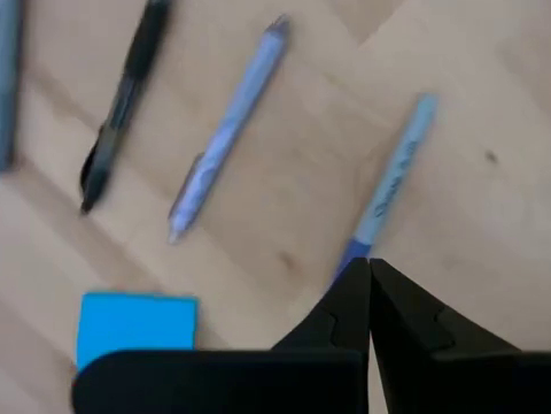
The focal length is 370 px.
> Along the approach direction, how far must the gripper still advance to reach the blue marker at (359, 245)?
9.3 centimeters
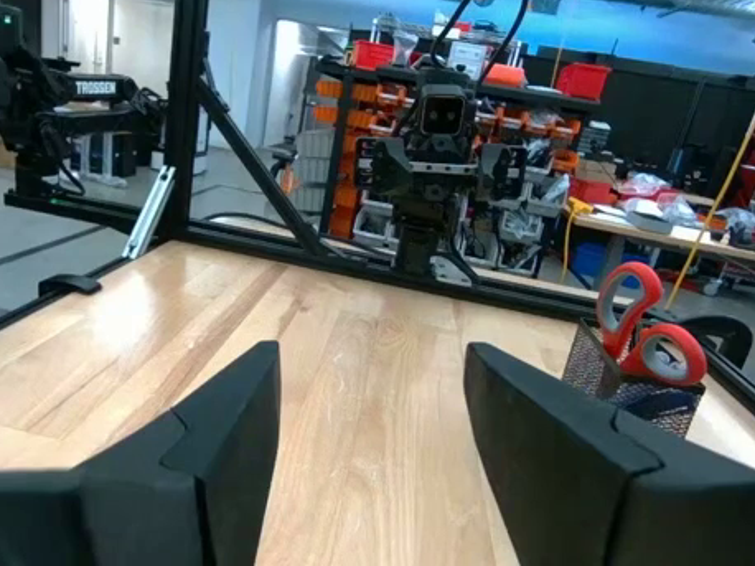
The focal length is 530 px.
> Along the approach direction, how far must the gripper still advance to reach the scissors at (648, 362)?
19.9 centimeters
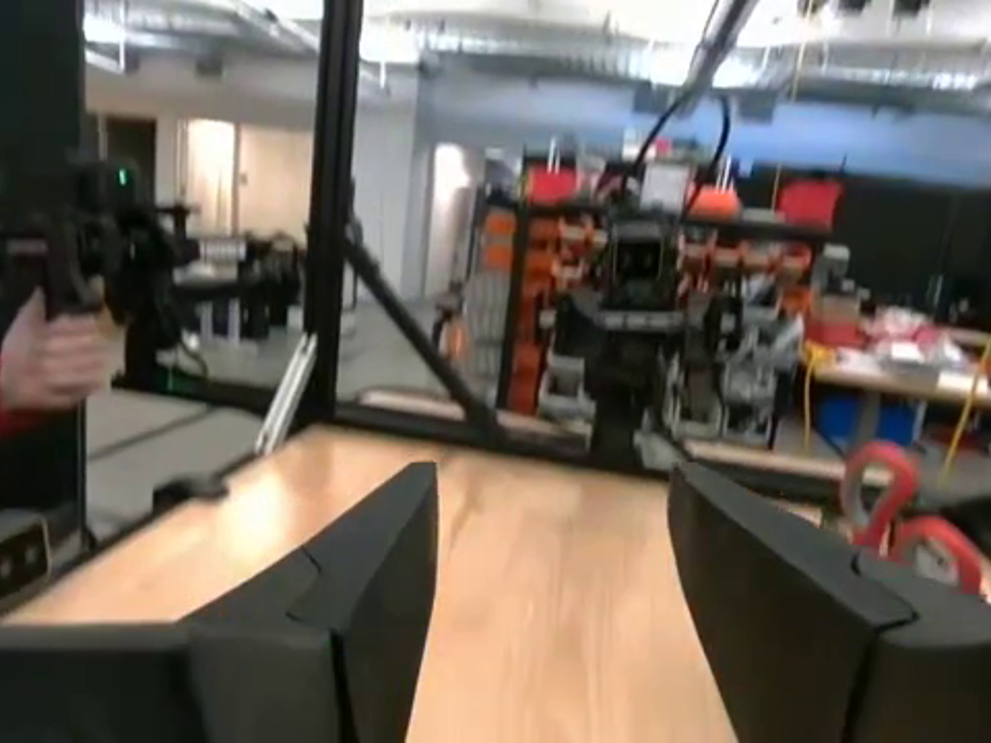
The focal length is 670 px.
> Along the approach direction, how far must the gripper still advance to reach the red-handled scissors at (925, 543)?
18.3 centimeters
